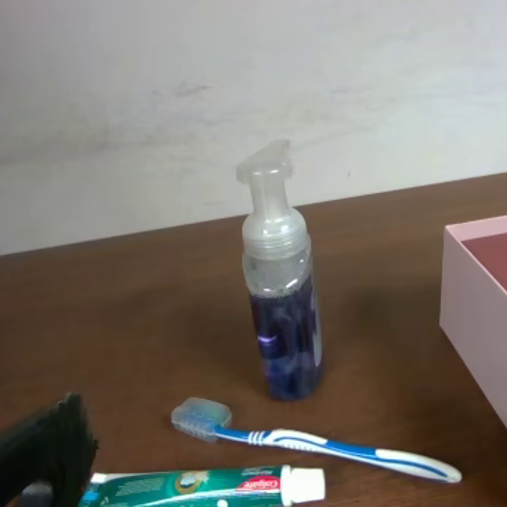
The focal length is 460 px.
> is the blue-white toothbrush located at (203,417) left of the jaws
Yes.
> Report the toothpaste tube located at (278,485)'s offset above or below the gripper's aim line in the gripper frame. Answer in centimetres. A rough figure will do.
The gripper's vertical error to the toothpaste tube located at (278,485), expressed in its own frame, is 15 cm down.
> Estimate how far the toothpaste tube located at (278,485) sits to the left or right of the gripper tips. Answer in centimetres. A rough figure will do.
2 cm left, roughly.
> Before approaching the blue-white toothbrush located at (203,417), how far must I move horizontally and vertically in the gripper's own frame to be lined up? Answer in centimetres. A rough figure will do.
Move the gripper 8 cm left and 16 cm down.
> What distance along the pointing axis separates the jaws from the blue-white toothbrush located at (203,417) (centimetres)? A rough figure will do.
Around 16 cm to go.
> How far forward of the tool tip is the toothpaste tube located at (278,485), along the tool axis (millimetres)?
Approximately 99 mm.
